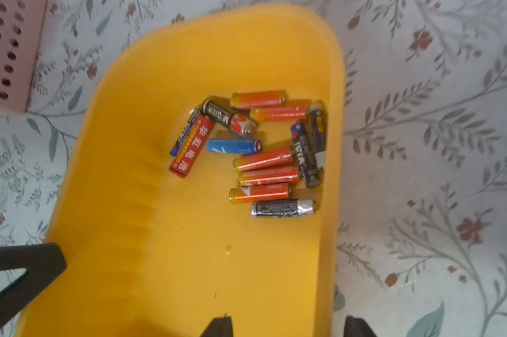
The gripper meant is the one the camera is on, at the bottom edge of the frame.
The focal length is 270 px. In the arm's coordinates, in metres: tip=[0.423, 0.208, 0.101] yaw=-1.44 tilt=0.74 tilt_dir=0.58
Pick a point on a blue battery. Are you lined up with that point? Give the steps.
Blue battery: pixel (233, 146)
Going straight down, the gripper lands at: (335, 292)
Gap right in the picture ≈ -0.071 m
Gap up in the picture ≈ 0.095 m
Picture right, in the arm's axes = (cos(yaw), sin(yaw)) = (cos(-1.44), sin(-1.44)) = (0.130, -0.991)
Picture up, in the arm's axes = (-sin(yaw), cos(yaw)) = (0.991, 0.130)
Move = gap right × picture right + gap up × picture up = -0.071 × (0.130, -0.991) + 0.095 × (0.991, 0.130) = (0.085, 0.083) m
Target = tip + move = (0.423, 0.208) + (0.085, 0.083) = (0.508, 0.291) m
Distance to move = √(0.085² + 0.083²) = 0.119 m
Lined up (within 0.02 m)? 0.119 ≥ 0.02, so no
